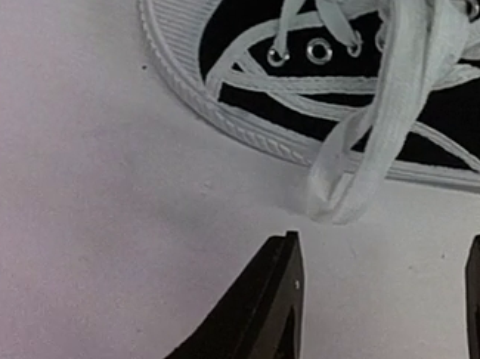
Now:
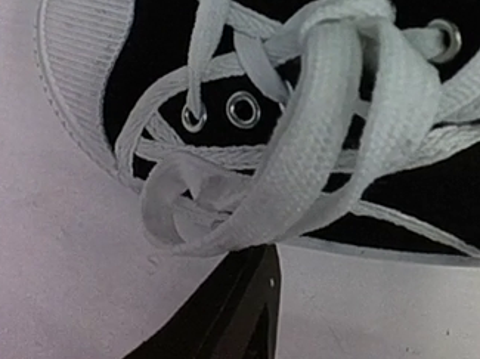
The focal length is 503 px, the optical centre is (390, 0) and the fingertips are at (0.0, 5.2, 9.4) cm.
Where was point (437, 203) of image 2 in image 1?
[453, 118]
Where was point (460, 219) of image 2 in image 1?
[467, 131]
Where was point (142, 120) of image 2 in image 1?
[234, 57]
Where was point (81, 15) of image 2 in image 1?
out of view
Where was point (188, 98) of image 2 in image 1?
[275, 41]
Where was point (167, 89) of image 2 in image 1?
[257, 35]
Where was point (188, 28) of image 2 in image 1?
out of view
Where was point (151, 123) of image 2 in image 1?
[241, 59]
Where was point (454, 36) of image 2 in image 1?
[474, 6]
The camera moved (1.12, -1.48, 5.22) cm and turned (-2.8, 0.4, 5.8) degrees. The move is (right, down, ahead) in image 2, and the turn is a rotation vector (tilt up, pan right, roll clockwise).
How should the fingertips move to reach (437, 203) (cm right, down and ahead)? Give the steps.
Same point in image 1: (453, 118)
Lens distortion: large, but it mostly cancels out here
With the camera's turn undone = (453, 118) rotated by (2.8, -0.4, -5.8) degrees = (459, 86)
Disparity in y = 86 - 203 = -117 px
Pixels from centre = 86 - 0 = 86 px
Depth = (focal length × move down - pixels from centre × move ahead) / disparity = (503 × (-1.48) - 86 × 5.22) / (-117) = (-744.44 - 448.92) / (-117) = -1193.36 / (-117) = 10.2 cm
Right of the camera ≈ 1.0 cm
Down from the camera ≈ 4.4 cm
From the fingertips = (right, down, depth) - fingertips = (1.0, 4.4, 10.2) - (0.0, 5.2, 9.4) = (1.0, -0.8, 0.8) cm
Between the fingers? maybe
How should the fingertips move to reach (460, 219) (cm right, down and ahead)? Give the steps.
Same point in image 1: (467, 131)
Lens distortion: too large to triangulate
Depth by eye ≈ 9.5 cm
Right of the camera ≈ 1.4 cm
Down from the camera ≈ 4.4 cm
From the fingertips = (right, down, depth) - fingertips = (1.4, 4.4, 9.5) - (0.0, 5.2, 9.4) = (1.4, -0.8, 0.1) cm
Between the fingers? yes
